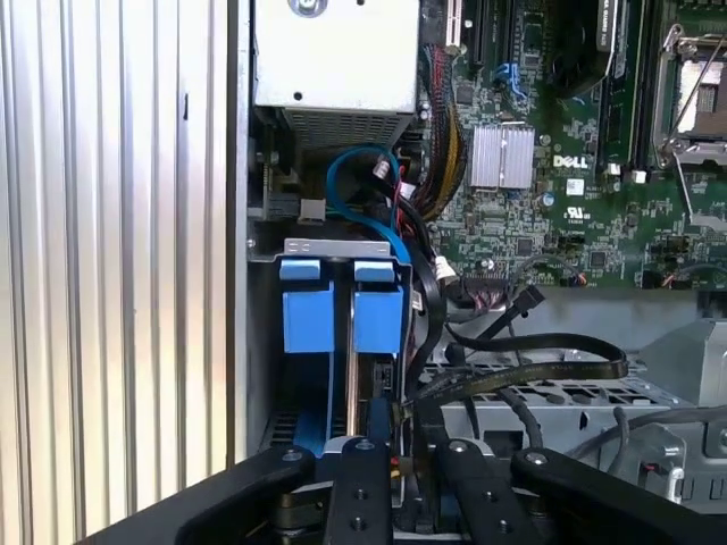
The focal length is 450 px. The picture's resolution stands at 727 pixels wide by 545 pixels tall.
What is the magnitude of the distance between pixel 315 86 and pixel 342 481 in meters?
0.138

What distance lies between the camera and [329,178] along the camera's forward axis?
0.798 feet

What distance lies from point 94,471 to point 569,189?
1.375 feet

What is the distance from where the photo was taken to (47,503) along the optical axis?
34.4 centimetres

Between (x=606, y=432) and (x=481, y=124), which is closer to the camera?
(x=606, y=432)

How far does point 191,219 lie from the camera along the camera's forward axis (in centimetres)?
33.4

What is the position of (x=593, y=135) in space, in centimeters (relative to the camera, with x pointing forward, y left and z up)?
(32.4, -16.7, 10.3)

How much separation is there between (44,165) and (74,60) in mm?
77

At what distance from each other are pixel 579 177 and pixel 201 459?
0.359 metres

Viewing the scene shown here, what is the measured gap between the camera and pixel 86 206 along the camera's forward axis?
325mm

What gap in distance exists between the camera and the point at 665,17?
317 millimetres

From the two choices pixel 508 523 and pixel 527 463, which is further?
pixel 527 463

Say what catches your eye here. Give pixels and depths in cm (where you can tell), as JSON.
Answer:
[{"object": "perforated cage wall", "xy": [545, 397], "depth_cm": 27.5}, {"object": "green motherboard", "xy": [568, 193], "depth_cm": 32.7}, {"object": "flat black disk wire", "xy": [534, 370]}]

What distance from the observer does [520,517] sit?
83mm

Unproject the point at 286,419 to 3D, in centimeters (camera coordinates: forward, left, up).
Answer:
(28.5, 4.9, -9.0)

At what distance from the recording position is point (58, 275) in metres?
0.328

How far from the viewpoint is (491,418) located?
0.260 metres
